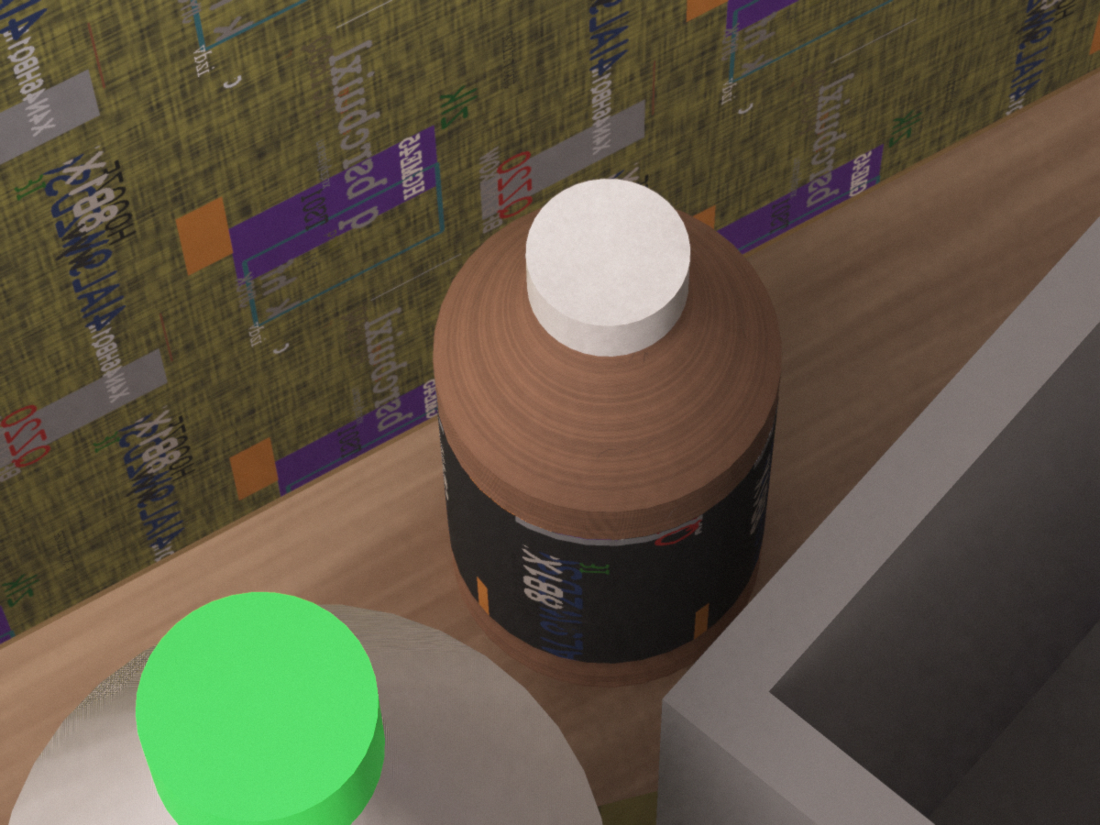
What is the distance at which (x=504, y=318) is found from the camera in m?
0.69

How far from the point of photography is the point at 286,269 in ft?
3.58

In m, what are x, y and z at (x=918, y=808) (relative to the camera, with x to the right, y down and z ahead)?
(0.075, 0.080, 0.750)

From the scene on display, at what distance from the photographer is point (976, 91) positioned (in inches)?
49.33

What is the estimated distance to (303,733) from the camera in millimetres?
454

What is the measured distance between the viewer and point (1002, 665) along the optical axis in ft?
2.36

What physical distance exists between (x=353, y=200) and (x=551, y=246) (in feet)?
1.34

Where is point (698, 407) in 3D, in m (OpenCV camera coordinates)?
(0.028, -0.001, 0.693)

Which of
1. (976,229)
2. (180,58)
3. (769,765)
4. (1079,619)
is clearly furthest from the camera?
(180,58)

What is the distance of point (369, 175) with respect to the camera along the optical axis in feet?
3.51

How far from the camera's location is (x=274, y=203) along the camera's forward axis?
41.45 inches

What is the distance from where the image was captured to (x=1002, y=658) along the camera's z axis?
714 millimetres

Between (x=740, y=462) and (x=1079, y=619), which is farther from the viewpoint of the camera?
(x=1079, y=619)

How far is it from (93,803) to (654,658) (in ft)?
0.95

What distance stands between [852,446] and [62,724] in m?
0.31

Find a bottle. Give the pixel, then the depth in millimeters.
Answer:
(606, 434), 690 millimeters

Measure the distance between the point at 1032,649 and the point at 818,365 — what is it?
0.10m

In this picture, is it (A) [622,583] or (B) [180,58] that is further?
(B) [180,58]
